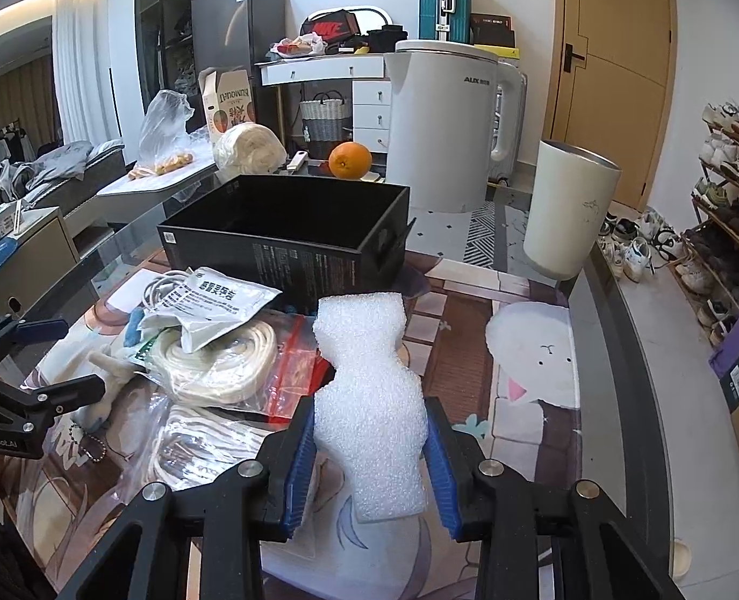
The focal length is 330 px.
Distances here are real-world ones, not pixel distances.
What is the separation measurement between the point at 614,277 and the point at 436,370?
281 millimetres

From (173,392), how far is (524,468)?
200 millimetres

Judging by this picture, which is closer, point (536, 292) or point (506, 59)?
point (536, 292)

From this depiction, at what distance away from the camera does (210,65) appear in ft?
5.633

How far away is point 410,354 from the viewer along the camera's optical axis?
0.219 metres

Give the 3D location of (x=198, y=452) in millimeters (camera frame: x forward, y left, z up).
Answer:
(139, 88, -76)

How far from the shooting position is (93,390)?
0.149 meters

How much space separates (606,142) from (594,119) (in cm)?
19.1

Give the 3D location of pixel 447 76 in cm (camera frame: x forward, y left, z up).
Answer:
(30.2, -8.7, 25.5)

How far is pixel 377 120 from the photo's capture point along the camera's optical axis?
1798 millimetres

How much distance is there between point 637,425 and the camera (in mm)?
166

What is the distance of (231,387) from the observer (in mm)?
146

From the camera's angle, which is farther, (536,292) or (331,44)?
(331,44)

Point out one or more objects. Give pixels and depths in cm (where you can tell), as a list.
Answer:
- white appliance (443, 127): 34.5 cm
- white cylinder bin (567, 207): 24.8 cm
- open black box (288, 238)

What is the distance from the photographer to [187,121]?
110.7 centimetres

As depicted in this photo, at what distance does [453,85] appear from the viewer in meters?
0.308

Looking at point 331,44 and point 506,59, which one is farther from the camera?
point 331,44

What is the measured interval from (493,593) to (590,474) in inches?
6.40
